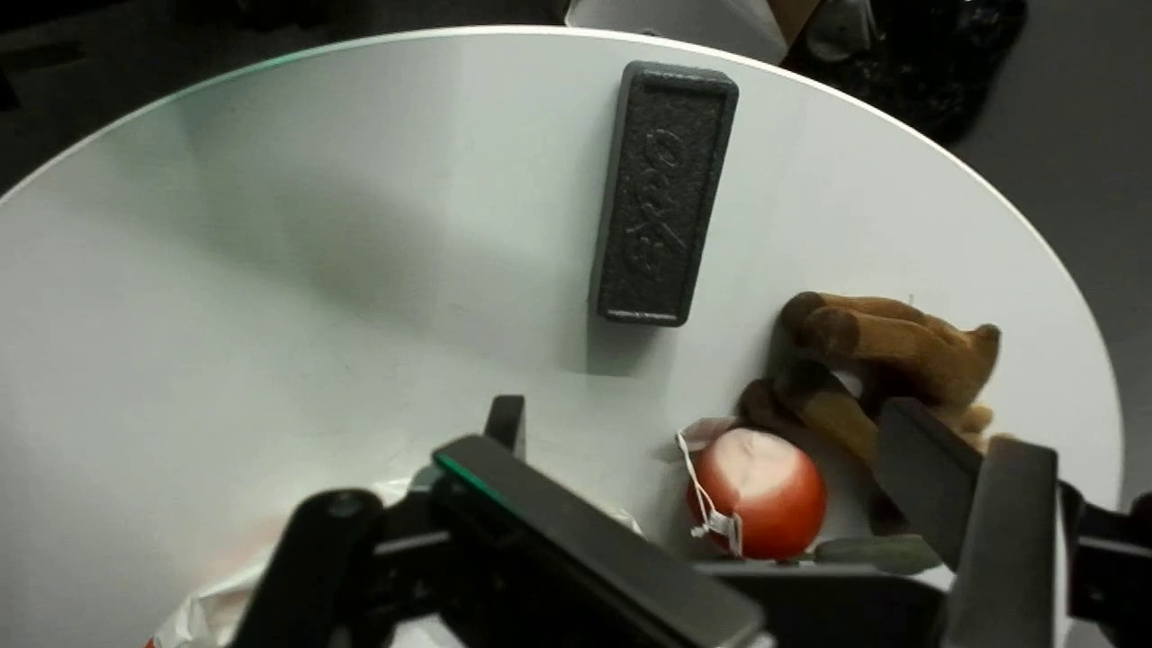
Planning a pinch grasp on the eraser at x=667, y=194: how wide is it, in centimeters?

5.4cm.

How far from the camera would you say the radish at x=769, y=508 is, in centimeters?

37.4cm.

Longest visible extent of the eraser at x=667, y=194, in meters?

0.131m.

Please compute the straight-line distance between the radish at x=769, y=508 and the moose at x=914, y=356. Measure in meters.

0.115m.

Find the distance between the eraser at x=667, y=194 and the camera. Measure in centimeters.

32.9cm.

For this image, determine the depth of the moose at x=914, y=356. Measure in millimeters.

354mm.

